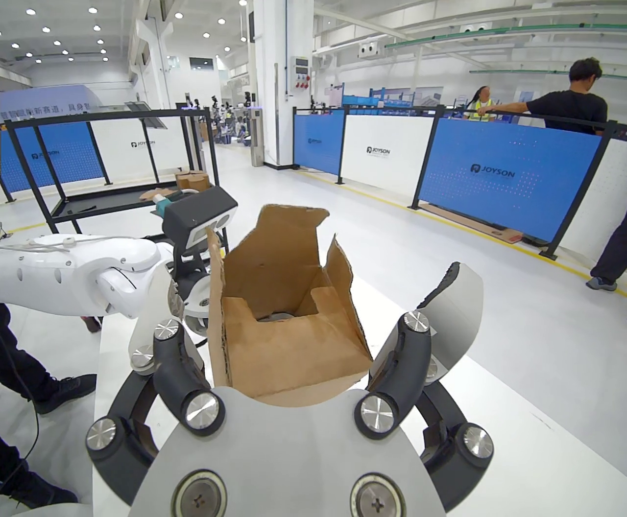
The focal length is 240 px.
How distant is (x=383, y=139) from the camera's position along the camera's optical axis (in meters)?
2.954

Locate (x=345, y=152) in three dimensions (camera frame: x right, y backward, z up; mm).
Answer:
(754, -3501, 1563)

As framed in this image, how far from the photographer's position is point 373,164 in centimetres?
320.8

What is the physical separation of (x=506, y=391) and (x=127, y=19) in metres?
7.110

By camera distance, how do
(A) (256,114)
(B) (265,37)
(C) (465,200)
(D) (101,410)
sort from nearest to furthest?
(D) (101,410), (C) (465,200), (B) (265,37), (A) (256,114)

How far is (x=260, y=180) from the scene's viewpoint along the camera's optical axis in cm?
391.3

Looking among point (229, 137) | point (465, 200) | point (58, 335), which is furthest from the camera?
point (229, 137)

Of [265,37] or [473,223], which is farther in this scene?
[265,37]

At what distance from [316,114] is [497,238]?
2.980 meters

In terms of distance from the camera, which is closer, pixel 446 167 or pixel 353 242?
pixel 353 242

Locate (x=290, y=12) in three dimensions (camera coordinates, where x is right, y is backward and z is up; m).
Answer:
(-0.033, -3.087, 3.446)

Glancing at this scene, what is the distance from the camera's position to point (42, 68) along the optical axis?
4091 mm

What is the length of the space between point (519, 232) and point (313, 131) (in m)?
3.106

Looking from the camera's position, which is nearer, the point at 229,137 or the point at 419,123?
the point at 419,123

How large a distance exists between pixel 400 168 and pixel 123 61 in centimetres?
593.4

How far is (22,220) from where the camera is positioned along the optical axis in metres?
2.481

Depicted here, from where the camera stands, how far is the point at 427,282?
1664mm

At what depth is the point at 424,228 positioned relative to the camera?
241.9 centimetres

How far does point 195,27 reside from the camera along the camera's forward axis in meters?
4.358

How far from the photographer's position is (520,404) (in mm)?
342

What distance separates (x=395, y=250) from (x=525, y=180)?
140.4 cm

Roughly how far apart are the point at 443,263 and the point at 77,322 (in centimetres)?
249.1

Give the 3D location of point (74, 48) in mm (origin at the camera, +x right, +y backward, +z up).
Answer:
(-4193, -4152, 4065)
